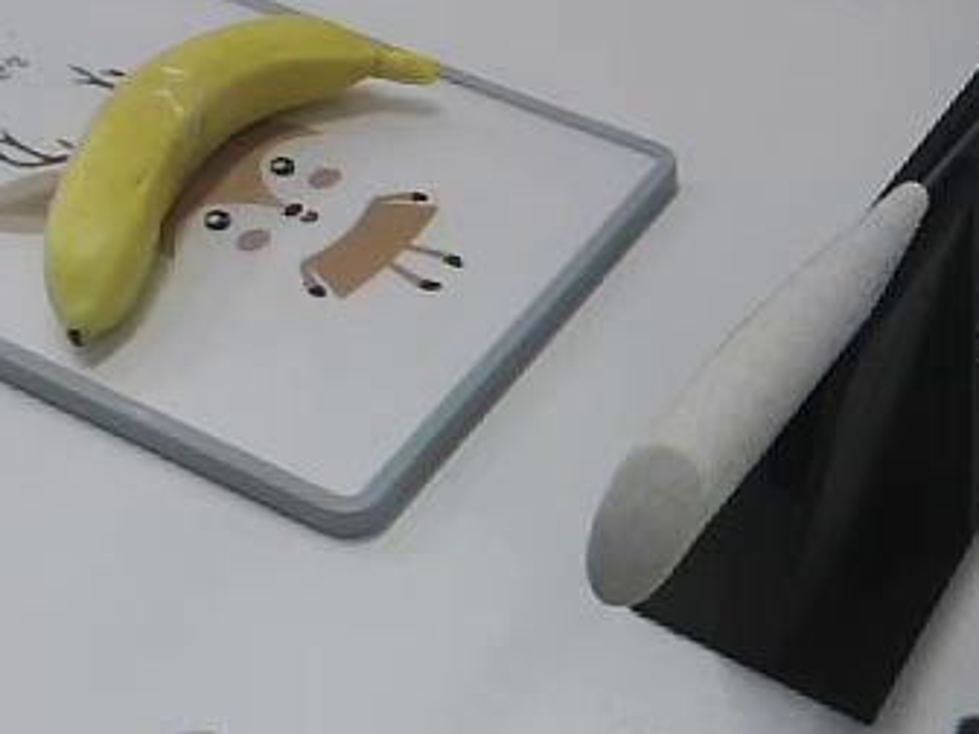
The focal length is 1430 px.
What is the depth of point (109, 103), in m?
0.507
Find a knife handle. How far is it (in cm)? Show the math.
Pixel: (767, 383)
Opposite edges: (711, 353), (790, 414)
Size in pixels = √((790 − 711)² + (414 − 353)²) = 100 px
True size ≈ 2.0 cm
Depth = focal length × true size ÷ size in pixels = 1430 × 2.0 ÷ 100 = 28.6 cm
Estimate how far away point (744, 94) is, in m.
0.593
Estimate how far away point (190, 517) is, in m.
0.440
